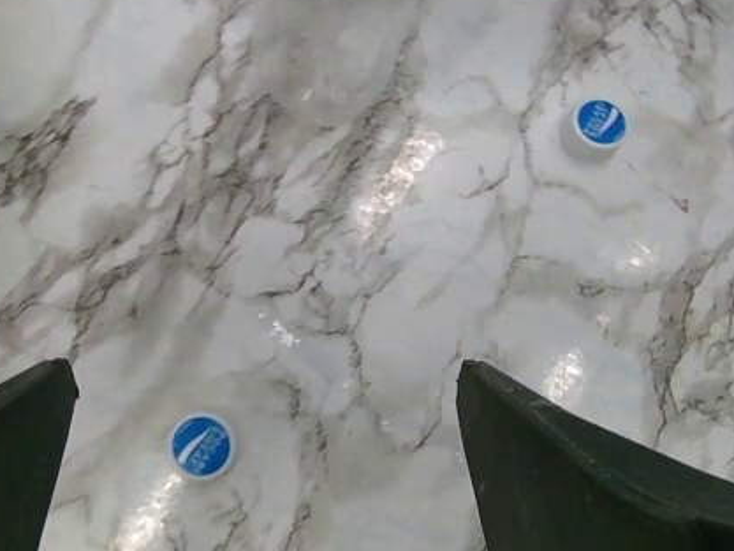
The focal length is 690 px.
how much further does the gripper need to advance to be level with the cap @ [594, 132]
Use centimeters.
Approximately 19.4 cm
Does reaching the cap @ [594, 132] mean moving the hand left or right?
Right
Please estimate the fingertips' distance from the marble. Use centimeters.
Approximately 20.7 cm
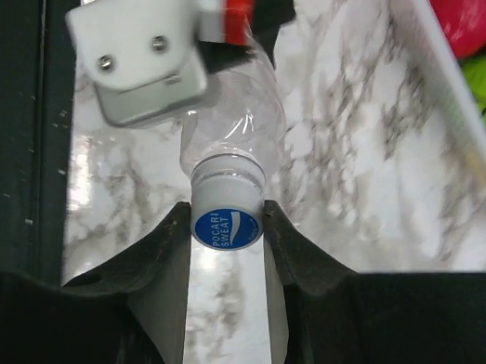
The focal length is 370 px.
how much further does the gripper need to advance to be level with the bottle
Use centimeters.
Approximately 2.9 cm
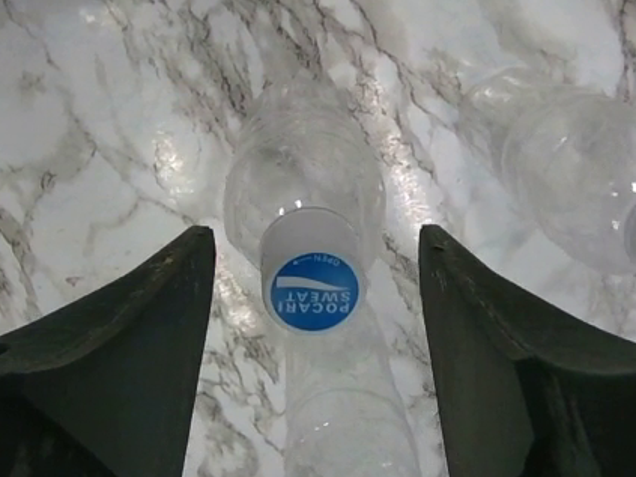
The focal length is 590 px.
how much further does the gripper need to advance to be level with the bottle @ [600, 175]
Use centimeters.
Approximately 4.8 cm
